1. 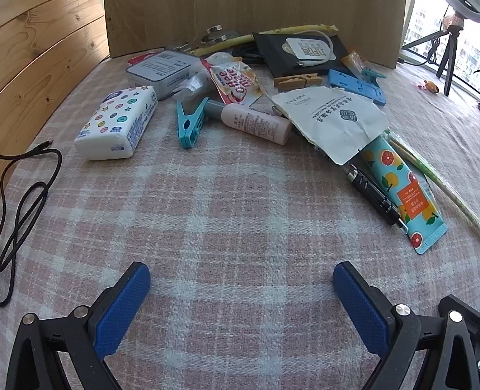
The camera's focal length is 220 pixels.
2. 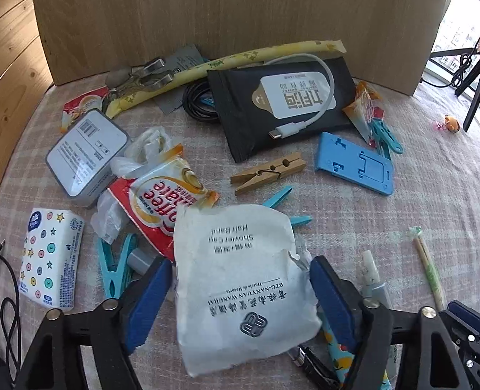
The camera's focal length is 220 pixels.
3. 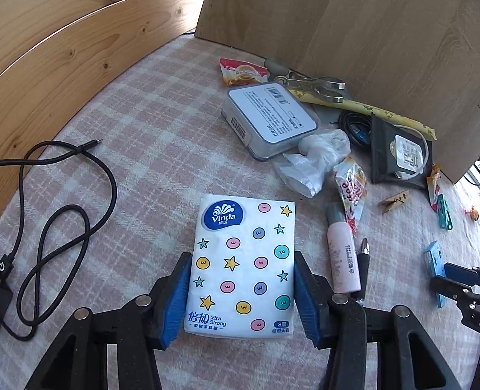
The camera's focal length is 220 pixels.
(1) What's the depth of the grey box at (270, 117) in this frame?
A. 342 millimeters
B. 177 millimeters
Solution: B
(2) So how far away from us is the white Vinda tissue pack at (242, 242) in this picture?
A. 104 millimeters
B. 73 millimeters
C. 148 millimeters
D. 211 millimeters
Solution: A
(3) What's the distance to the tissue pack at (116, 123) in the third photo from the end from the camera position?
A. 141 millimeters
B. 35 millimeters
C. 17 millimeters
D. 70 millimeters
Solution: A
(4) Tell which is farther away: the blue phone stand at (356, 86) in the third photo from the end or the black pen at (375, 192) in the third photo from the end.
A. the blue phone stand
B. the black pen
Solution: A
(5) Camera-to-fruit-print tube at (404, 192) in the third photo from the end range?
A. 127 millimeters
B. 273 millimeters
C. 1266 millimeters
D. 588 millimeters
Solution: A
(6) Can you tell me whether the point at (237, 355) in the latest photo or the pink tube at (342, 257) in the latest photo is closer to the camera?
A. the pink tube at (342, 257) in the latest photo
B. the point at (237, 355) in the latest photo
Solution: B
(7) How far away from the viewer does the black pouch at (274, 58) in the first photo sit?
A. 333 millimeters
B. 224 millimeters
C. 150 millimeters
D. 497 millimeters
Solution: B
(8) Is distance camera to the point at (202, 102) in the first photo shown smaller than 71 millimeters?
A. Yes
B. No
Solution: B
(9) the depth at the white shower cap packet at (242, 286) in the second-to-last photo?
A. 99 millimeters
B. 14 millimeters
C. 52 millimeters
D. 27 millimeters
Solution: A
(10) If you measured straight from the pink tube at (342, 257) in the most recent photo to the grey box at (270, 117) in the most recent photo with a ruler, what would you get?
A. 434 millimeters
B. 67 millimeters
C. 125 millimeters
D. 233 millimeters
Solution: C
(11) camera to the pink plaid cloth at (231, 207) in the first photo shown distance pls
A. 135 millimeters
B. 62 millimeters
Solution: A
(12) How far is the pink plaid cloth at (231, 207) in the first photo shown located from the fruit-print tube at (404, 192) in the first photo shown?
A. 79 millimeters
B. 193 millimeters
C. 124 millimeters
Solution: C
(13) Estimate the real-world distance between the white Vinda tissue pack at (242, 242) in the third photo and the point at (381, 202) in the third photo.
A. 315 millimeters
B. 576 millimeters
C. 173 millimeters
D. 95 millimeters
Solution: C
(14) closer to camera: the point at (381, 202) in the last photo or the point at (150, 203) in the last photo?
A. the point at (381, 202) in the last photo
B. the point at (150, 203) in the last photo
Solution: B
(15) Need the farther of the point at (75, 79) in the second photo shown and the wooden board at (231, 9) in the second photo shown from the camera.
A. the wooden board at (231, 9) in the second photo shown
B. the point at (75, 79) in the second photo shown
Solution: B
